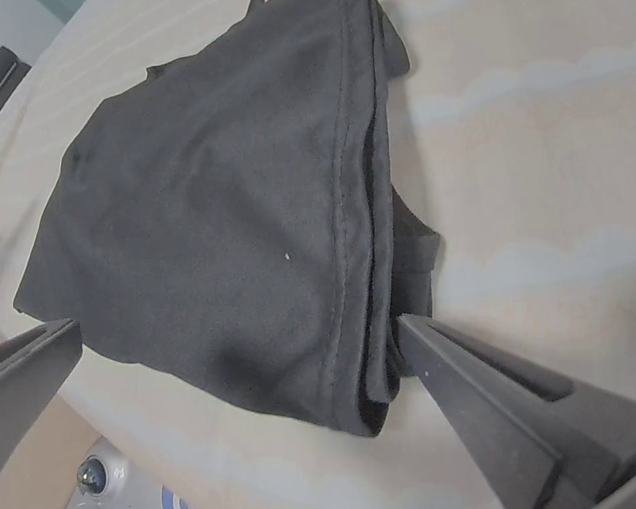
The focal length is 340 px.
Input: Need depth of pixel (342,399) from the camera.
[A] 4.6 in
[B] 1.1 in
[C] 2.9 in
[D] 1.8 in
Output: [A]
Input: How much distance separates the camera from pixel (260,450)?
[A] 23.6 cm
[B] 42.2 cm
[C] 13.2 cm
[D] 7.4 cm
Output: [C]
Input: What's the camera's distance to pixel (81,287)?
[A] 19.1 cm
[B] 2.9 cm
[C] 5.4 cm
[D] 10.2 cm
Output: [A]
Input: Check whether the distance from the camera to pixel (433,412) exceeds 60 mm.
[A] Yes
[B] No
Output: [A]
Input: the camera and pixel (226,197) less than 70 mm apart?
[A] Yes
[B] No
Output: [B]
